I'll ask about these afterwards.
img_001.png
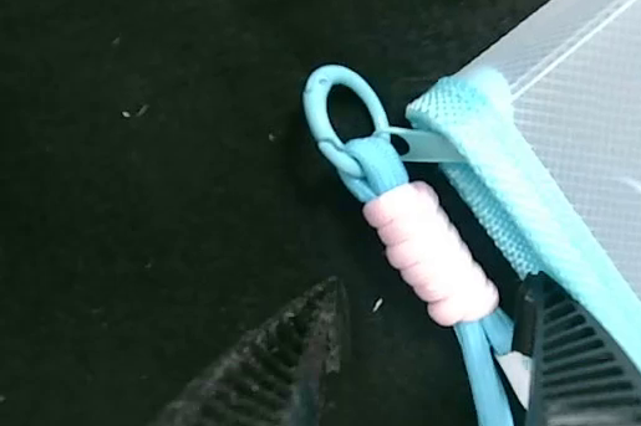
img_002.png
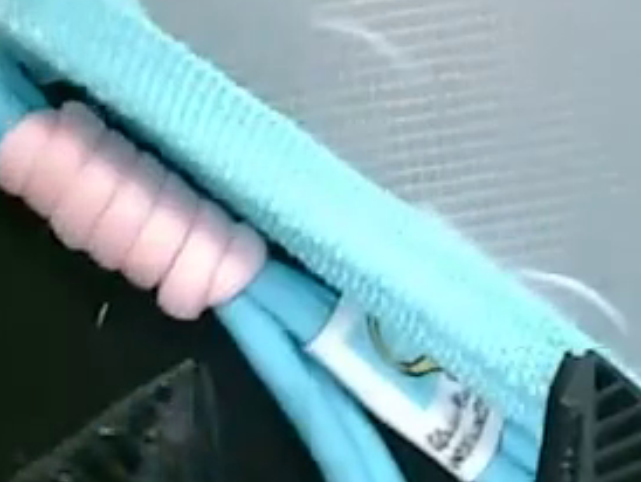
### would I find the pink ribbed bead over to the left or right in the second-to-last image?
right

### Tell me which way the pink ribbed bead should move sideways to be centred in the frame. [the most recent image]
right

